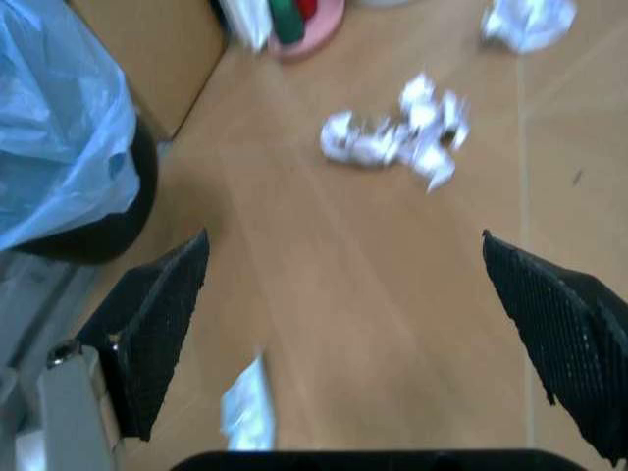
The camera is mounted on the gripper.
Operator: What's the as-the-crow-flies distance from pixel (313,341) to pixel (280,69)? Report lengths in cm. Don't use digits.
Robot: Fifty-seven centimetres.
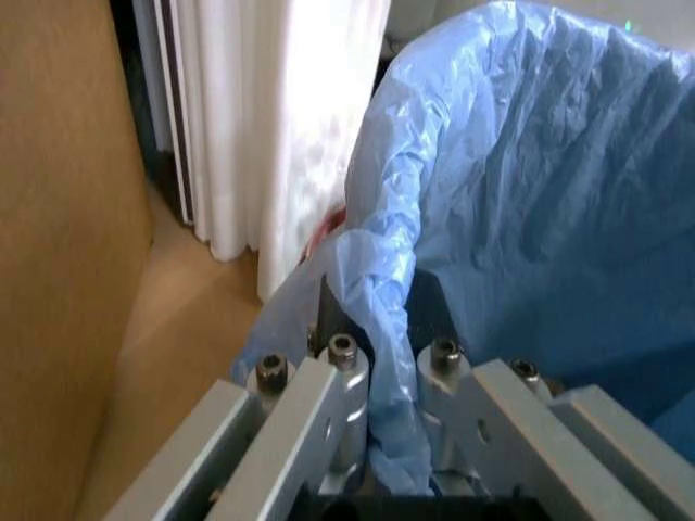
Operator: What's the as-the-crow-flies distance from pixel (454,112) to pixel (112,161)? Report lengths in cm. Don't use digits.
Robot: Thirty-four centimetres.
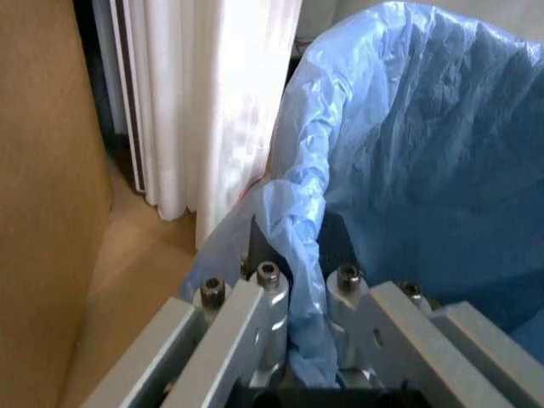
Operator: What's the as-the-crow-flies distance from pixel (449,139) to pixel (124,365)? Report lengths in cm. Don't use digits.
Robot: Twenty centimetres.
